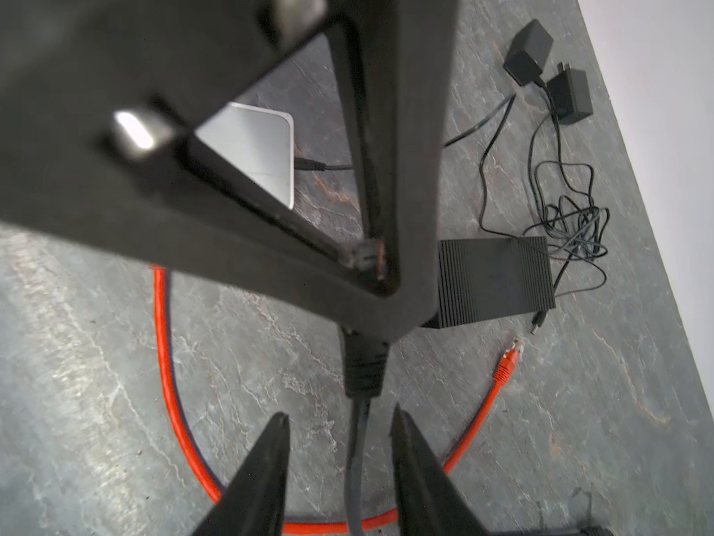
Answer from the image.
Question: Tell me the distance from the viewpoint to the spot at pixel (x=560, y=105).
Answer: 356 millimetres

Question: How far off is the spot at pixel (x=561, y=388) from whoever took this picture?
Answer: 334 millimetres

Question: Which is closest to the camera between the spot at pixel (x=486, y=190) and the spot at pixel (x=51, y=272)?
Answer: the spot at pixel (x=51, y=272)

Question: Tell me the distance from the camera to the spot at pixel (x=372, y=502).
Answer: 234 millimetres

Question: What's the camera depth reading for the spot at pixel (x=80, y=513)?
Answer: 161 millimetres

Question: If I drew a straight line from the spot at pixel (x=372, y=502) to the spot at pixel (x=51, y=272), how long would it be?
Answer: 257 millimetres

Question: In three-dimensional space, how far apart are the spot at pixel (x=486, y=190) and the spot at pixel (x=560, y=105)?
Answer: 157 millimetres

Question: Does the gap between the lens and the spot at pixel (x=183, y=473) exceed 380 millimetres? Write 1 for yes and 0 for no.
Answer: 0

